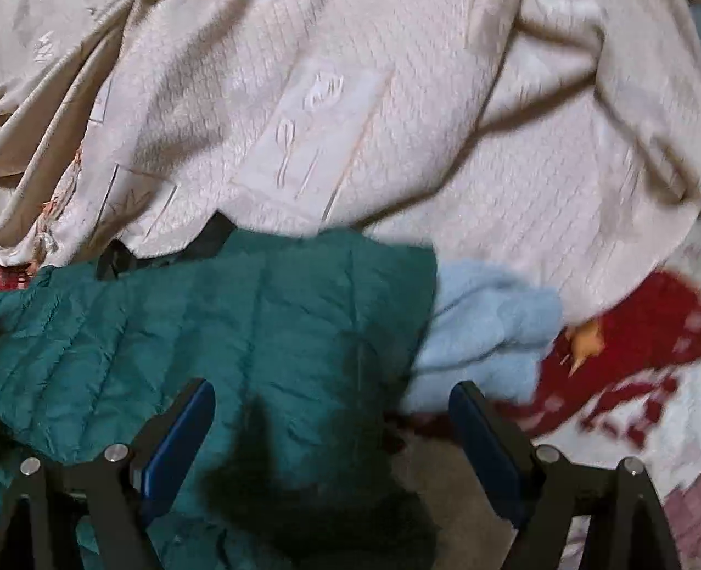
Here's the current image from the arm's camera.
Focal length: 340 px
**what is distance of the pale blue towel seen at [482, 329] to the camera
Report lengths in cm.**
21.0 centimeters

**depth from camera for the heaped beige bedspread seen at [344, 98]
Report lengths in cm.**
29.4 centimeters

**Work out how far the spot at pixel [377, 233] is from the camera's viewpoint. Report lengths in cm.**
30.9 centimeters

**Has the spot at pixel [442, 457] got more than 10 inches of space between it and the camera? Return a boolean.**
False

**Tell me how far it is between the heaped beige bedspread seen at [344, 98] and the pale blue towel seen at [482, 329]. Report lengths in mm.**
245 millimeters

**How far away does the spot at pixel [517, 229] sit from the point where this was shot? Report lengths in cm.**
29.8 centimeters

